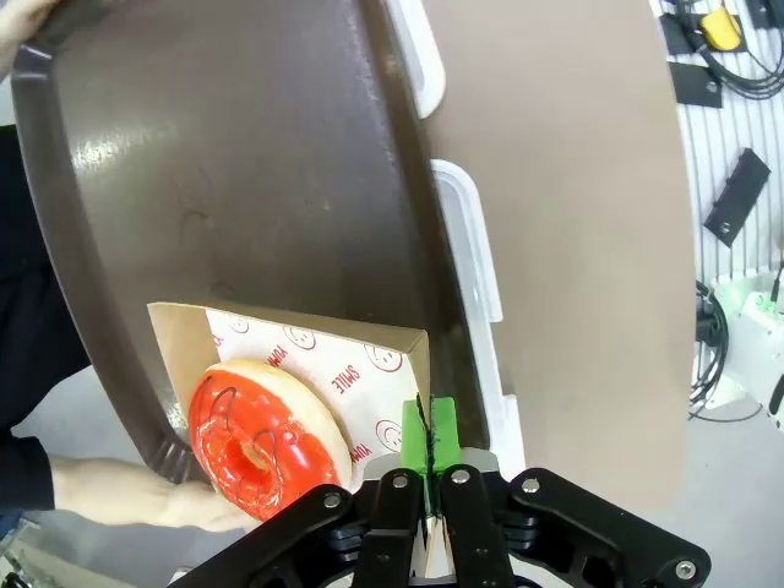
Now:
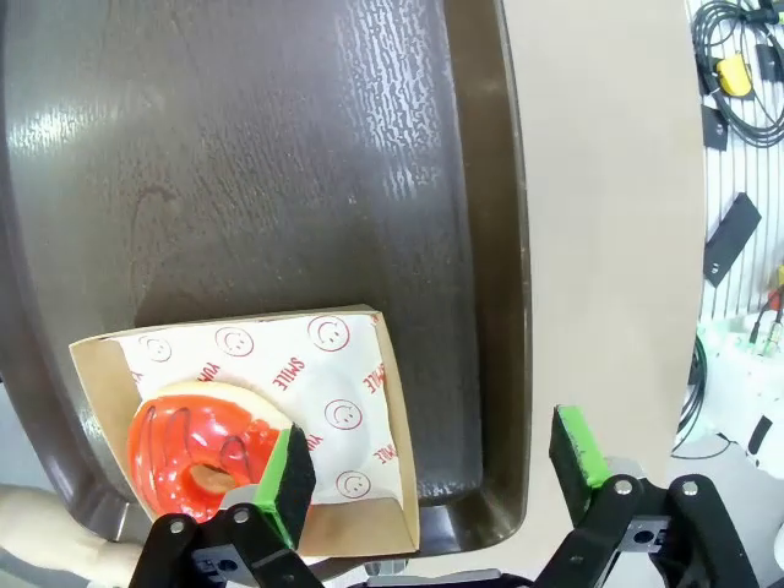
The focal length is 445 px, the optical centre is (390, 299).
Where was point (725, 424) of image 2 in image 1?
[750, 385]
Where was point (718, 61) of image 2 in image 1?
[702, 17]
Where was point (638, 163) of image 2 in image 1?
[608, 137]
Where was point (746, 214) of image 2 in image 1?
[754, 170]
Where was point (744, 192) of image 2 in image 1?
[749, 148]
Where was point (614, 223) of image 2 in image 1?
[591, 198]
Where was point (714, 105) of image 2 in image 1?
[704, 63]
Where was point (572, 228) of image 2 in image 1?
[549, 207]
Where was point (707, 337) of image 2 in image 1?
[727, 298]
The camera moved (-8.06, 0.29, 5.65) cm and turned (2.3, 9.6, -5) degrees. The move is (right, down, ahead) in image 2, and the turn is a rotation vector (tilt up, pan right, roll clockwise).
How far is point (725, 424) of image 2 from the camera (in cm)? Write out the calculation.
Same point in image 1: (750, 385)
Lens distortion: too large to triangulate
Estimated depth: about 54.5 cm
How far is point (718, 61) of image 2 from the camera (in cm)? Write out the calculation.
Same point in image 1: (702, 17)
Lens distortion: too large to triangulate
Estimated depth: about 45.0 cm
